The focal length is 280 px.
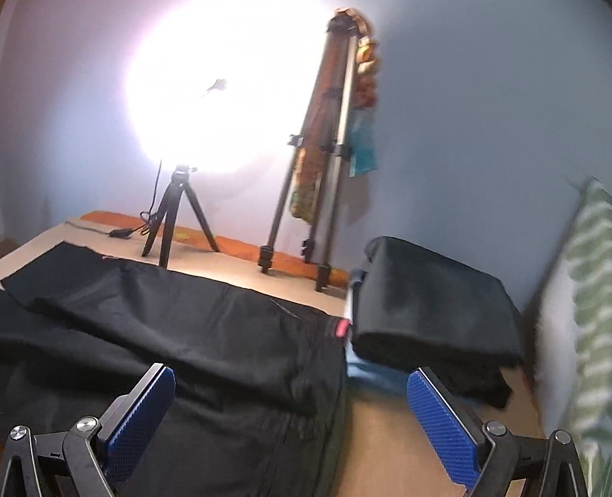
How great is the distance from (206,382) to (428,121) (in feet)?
1.768

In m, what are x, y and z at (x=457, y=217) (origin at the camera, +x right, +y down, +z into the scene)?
(0.300, -0.068, 0.500)

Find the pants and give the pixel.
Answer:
(195, 355)

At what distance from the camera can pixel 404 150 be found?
1.575ft

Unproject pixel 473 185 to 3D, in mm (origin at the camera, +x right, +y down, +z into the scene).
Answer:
(323, -129, 469)

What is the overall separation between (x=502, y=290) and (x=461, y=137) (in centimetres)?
28.2

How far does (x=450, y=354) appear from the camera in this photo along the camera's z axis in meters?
0.264

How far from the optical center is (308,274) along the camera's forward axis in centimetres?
55.5

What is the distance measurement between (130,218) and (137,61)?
17.19 inches

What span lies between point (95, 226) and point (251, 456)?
67.9cm

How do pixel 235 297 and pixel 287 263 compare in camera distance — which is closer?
pixel 235 297

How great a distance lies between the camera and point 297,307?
1.420 feet

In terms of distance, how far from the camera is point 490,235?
19.44 inches

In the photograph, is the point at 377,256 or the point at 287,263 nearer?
the point at 377,256

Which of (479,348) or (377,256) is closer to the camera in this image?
(479,348)

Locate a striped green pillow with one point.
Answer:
(607, 332)

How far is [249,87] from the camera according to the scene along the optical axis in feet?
1.600

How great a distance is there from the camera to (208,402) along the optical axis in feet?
0.834

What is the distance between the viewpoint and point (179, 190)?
455mm
